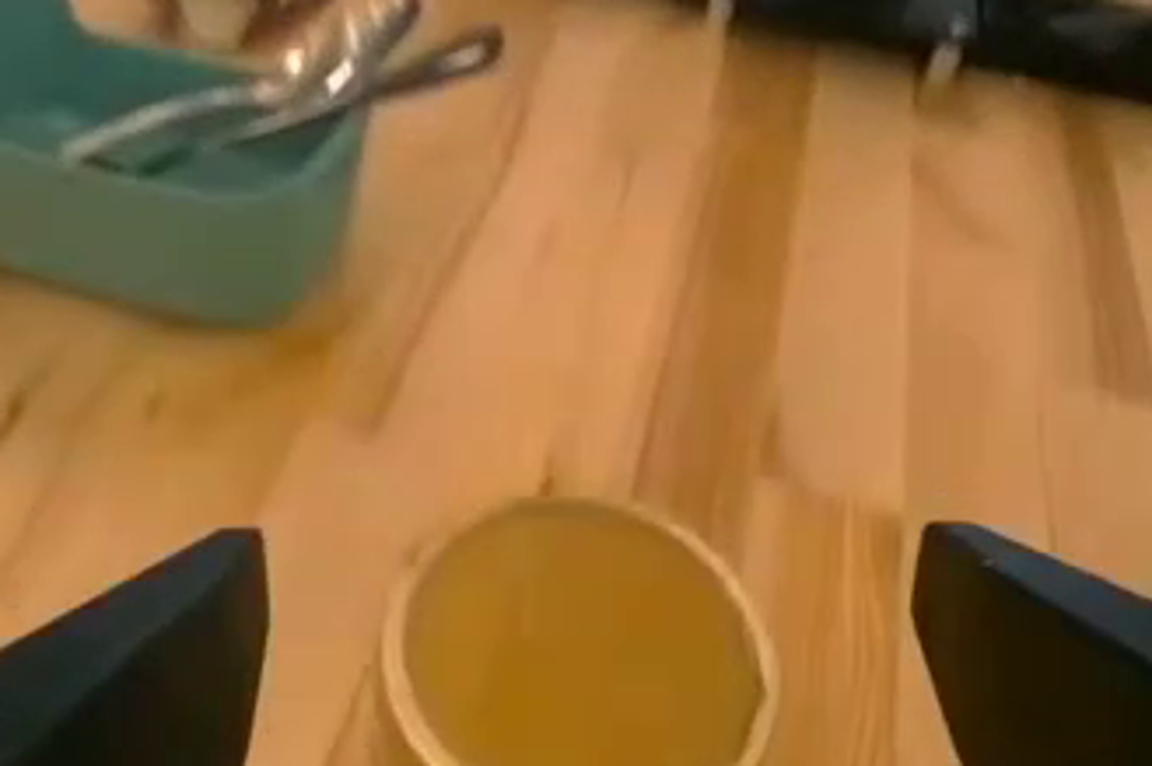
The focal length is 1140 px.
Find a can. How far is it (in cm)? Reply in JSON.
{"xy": [576, 666], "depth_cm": 18.2}
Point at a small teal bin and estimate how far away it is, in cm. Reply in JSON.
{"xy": [201, 243], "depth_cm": 32.3}
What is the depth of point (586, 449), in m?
0.34
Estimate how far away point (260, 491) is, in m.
0.32
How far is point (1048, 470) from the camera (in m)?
0.35
